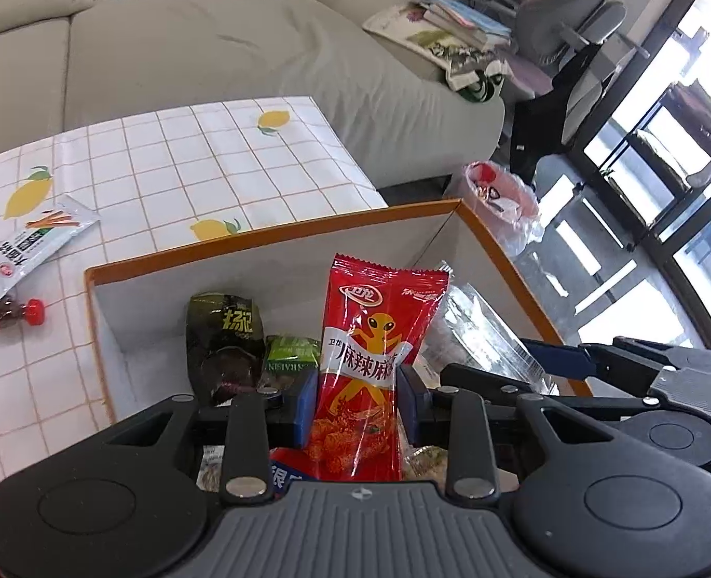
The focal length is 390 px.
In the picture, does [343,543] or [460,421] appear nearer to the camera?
[343,543]

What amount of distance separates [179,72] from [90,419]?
50.4 cm

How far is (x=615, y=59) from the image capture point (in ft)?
2.613

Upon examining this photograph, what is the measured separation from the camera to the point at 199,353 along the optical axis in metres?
0.258

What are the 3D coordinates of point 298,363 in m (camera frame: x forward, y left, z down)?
(0.263, 0.039, 0.052)

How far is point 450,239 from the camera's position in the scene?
0.340 metres

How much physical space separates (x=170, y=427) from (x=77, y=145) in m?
0.449

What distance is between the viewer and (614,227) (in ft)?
5.558

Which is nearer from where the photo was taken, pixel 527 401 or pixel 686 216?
pixel 527 401

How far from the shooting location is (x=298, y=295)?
32.3 centimetres

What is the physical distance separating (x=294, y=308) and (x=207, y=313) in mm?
94

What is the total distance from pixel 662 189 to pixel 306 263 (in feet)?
6.709

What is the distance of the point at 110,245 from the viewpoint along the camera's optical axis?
1.005 feet

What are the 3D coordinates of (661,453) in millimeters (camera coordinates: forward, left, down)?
(56, -63, 34)

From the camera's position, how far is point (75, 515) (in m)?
0.044

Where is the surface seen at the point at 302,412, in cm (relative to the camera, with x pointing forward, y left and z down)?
(10.3, 1.5, 3.4)

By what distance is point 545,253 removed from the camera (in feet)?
6.059

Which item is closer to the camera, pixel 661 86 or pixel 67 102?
pixel 67 102

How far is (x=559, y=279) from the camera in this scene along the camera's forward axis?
179.7 cm

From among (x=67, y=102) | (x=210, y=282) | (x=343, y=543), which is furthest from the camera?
(x=67, y=102)

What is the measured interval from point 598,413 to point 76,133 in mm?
555

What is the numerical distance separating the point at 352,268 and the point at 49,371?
25.5 centimetres

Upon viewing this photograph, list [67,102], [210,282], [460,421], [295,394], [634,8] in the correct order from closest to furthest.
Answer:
[460,421] → [295,394] → [210,282] → [67,102] → [634,8]
